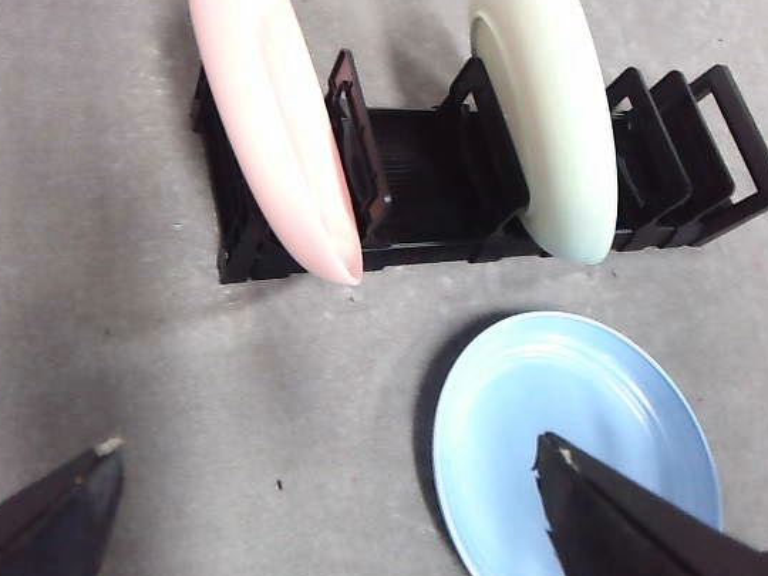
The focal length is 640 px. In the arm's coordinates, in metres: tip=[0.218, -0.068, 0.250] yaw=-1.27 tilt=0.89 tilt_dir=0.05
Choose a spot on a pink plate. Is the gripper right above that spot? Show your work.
Pink plate: at (270, 117)
Where the gripper would land: (196, 574)
Offset right in the image ≈ -0.004 m
Offset up in the image ≈ 0.145 m
Image right, in the arm's axes = (cos(yaw), sin(yaw)) = (cos(-1.27), sin(-1.27)) = (0.296, -0.955)
Image up, in the arm's axes = (-sin(yaw), cos(yaw)) = (0.955, 0.296)
Move = offset right * image right + offset up * image up = -0.004 * (0.296, -0.955) + 0.145 * (0.955, 0.296) = (0.137, 0.047) m
Goal = tip + move = (0.218, -0.068) + (0.137, 0.047) = (0.355, -0.021) m
Length of the move = sqrt(0.137^2 + 0.047^2) = 0.145 m
Lined up (within 0.02 m)? 0.145 >= 0.02, so no
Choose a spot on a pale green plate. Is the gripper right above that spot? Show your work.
Pale green plate: at (548, 101)
Where the gripper would land: (196, 574)
Offset right in the image ≈ 0.129 m
Offset up in the image ≈ 0.196 m
Image right, in the arm's axes = (cos(yaw), sin(yaw)) = (cos(-1.27), sin(-1.27)) = (0.296, -0.955)
Image up, in the arm's axes = (-sin(yaw), cos(yaw)) = (0.955, 0.296)
Move = offset right * image right + offset up * image up = 0.129 * (0.296, -0.955) + 0.196 * (0.955, 0.296) = (0.225, -0.065) m
Goal = tip + move = (0.218, -0.068) + (0.225, -0.065) = (0.443, -0.133) m
Length of the move = sqrt(0.225^2 + (-0.065)^2) = 0.234 m
Lined up (within 0.02 m)? 0.234 >= 0.02, so no
